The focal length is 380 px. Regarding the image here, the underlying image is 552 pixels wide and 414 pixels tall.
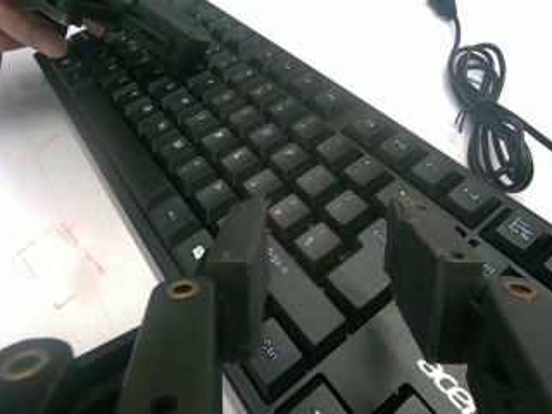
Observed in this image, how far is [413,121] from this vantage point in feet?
0.679

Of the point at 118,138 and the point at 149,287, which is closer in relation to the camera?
the point at 149,287

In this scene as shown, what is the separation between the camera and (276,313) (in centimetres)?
13.3

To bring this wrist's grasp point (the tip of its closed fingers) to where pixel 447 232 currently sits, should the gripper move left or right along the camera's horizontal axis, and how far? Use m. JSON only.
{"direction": "right", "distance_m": 0.023}

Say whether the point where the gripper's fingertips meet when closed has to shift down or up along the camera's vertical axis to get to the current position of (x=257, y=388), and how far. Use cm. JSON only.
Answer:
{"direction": "down", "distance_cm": 5.1}

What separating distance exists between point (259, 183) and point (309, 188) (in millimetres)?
22

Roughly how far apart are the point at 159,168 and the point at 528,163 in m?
0.168

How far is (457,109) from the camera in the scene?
20.9cm

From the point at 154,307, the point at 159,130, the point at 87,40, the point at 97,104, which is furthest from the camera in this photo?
the point at 87,40

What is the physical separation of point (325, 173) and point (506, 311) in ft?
0.346

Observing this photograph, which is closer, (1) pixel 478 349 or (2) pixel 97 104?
(1) pixel 478 349

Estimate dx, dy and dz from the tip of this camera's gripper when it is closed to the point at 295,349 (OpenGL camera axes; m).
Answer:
(-0.008, -0.038, -0.009)

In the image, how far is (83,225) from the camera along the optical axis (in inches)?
7.41

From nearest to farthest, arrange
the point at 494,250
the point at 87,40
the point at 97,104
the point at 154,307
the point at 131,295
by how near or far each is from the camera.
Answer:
the point at 154,307
the point at 494,250
the point at 131,295
the point at 97,104
the point at 87,40

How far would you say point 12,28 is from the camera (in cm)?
21.1

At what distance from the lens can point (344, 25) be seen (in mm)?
277

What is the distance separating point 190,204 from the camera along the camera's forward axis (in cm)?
17.0

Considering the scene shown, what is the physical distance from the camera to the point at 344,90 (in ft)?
0.647

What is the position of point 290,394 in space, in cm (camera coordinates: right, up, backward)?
(0.5, -5.9, -11.7)

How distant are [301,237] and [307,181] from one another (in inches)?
1.07

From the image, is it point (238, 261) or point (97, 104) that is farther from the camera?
point (97, 104)

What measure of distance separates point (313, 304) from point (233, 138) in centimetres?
9.2

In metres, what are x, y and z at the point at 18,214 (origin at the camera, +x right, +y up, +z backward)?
(-0.132, -0.004, -0.197)

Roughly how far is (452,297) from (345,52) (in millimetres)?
221

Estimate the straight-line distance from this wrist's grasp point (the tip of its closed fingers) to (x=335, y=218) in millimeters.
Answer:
36

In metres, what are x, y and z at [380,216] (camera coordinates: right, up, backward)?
(0.042, -0.004, -0.149)

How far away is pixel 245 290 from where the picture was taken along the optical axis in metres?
0.075
